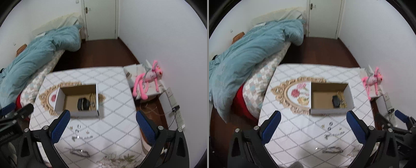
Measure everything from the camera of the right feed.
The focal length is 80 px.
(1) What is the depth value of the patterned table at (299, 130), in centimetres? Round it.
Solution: The patterned table at (299, 130) sits about 28 cm away.
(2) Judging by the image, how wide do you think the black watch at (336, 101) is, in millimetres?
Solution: Around 34 mm, I'd say.
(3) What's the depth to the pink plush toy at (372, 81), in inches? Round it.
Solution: Estimated at 28 in.
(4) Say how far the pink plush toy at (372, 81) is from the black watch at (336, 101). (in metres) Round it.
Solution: Somewhere around 0.73 m.
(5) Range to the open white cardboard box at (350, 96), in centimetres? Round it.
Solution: I'd estimate 32 cm.
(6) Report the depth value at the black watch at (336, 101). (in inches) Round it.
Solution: Approximately 12 in.
